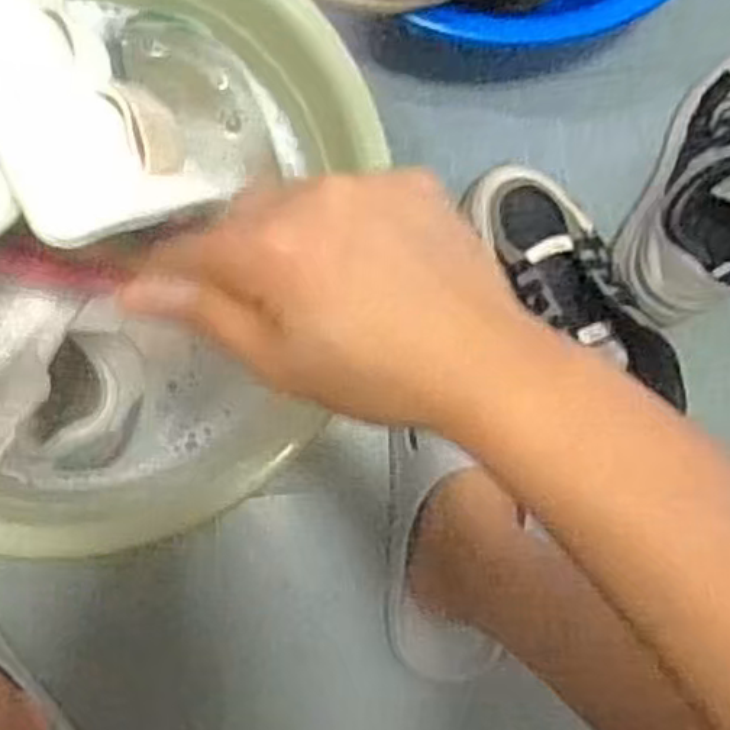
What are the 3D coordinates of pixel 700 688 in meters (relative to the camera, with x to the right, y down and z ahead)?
(0.087, 0.087, 0.281)

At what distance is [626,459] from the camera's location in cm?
28.8

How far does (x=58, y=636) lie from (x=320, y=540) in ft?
0.69

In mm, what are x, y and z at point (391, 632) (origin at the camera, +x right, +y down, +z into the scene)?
(14, 196, 716)

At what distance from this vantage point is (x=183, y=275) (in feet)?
0.98

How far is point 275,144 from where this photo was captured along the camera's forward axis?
0.65 metres

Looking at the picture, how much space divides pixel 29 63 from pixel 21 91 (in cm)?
1.1

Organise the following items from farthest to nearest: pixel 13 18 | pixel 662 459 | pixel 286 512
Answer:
pixel 286 512
pixel 662 459
pixel 13 18

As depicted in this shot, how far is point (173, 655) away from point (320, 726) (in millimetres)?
121

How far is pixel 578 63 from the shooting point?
79.6 cm

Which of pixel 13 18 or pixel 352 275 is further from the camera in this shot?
pixel 352 275

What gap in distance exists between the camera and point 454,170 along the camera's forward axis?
0.76m

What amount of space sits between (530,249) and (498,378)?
16.84 inches

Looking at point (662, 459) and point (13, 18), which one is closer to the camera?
point (13, 18)

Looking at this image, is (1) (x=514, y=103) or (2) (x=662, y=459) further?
(1) (x=514, y=103)

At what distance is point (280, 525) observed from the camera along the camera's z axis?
2.362 ft

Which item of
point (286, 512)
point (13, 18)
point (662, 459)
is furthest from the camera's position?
point (286, 512)

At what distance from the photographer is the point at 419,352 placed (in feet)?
0.98

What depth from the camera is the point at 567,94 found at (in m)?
0.79

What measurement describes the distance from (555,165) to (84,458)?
42.6 centimetres

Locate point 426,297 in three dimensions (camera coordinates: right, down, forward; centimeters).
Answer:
(1.6, -2.1, 30.0)

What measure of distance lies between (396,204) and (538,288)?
15.70 inches

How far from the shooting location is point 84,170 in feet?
0.80
